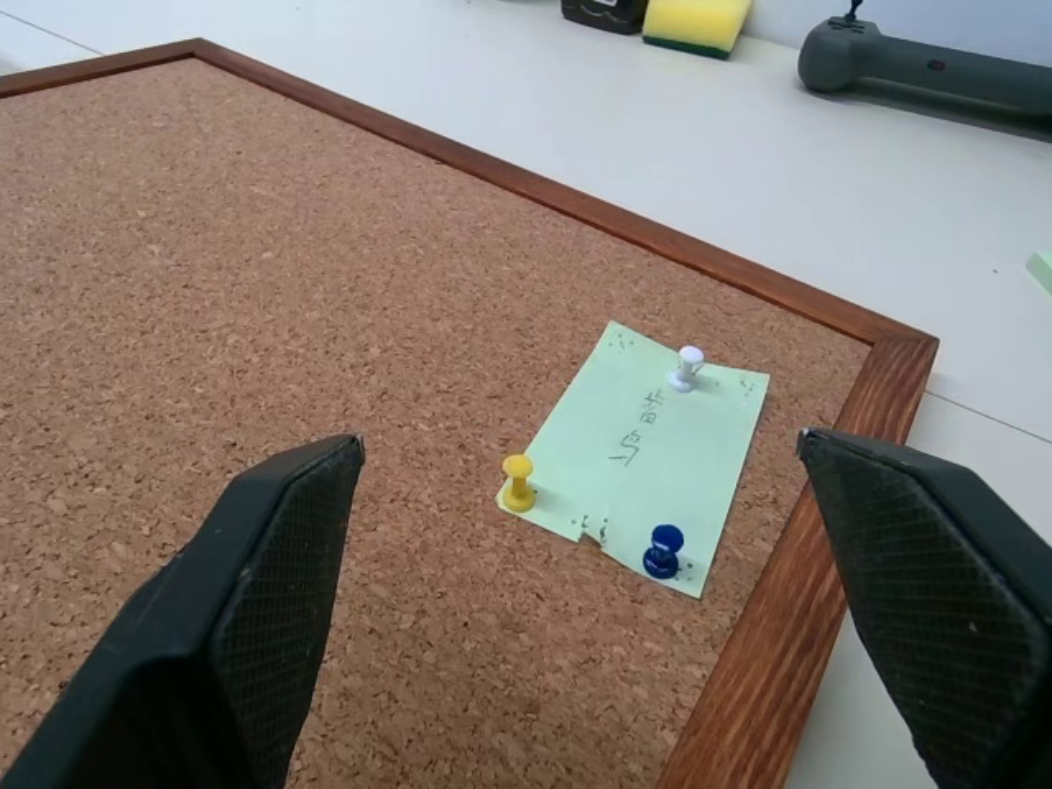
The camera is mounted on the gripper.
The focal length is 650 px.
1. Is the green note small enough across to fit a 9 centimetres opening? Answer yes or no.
yes
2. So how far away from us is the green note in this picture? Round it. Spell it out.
seventeen centimetres
